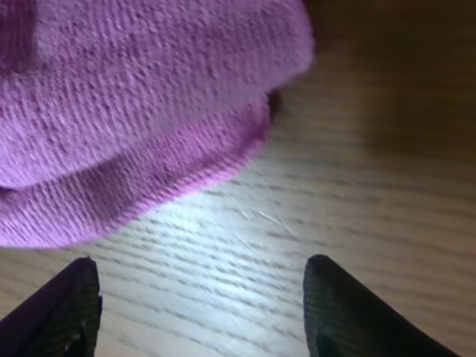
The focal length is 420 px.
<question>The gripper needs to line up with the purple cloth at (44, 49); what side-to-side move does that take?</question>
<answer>3.6 cm left.</answer>
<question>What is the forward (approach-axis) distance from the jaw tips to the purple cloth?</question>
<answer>2.6 cm.</answer>
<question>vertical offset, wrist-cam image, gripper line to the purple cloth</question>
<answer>4.9 cm up.</answer>
